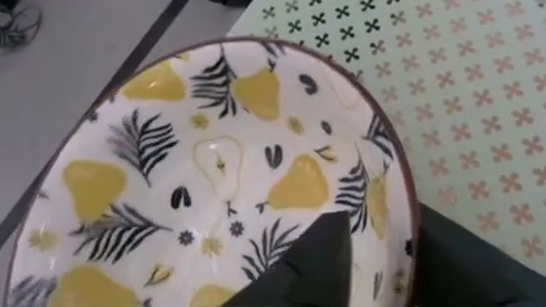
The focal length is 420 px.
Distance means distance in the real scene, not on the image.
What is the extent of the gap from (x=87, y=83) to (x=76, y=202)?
162.0 centimetres

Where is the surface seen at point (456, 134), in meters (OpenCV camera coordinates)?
(0.068, -0.007, 0.147)

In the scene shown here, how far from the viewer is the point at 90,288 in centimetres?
14.1

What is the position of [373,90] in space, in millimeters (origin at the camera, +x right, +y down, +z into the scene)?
(41, -25, 165)

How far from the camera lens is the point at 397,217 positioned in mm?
98

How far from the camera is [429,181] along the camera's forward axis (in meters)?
0.145

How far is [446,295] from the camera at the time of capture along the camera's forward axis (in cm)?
7.4

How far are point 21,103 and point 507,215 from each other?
1.897 m

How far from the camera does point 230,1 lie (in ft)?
4.742

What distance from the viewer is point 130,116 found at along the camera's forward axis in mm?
140

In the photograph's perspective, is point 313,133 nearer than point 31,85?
Yes

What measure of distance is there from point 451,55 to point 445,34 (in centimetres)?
1.0

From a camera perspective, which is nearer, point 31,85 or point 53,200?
point 53,200

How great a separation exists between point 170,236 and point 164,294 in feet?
0.065

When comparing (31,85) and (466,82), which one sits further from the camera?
(31,85)

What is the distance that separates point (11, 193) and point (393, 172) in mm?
1773

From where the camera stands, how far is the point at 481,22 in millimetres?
156

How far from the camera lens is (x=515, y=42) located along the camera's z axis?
14.9cm

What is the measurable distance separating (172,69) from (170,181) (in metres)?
0.042

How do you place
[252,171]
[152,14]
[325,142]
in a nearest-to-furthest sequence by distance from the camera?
[325,142], [252,171], [152,14]

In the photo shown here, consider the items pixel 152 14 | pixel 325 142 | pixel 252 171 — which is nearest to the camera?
pixel 325 142

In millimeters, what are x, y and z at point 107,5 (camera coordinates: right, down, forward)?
(-634, -574, 1717)

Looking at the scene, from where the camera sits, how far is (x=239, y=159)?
0.155 meters
